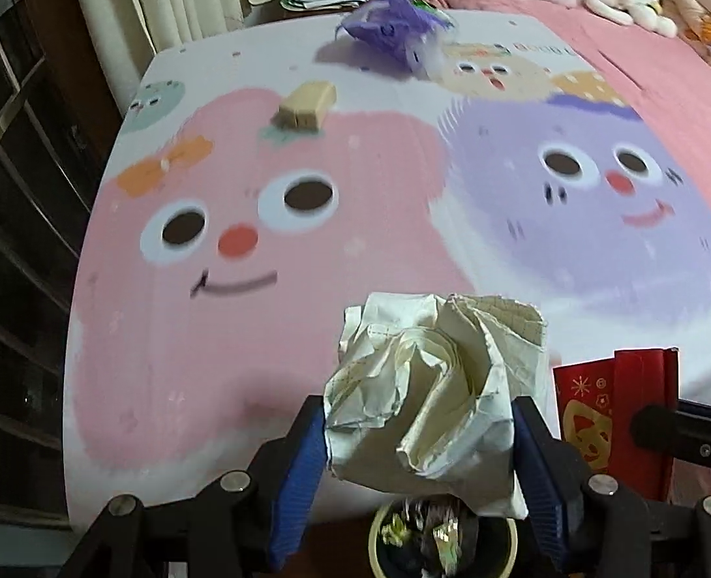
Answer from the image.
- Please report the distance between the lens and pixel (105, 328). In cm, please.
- 28.0 cm.
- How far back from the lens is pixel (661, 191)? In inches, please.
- I'd say 13.0 in.
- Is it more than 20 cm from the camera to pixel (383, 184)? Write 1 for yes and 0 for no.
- 1
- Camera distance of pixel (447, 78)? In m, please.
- Depth: 0.426 m.
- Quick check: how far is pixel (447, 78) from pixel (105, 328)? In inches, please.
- I'd say 17.3 in.
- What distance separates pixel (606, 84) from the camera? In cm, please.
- It's roughly 44.1 cm from the lens.
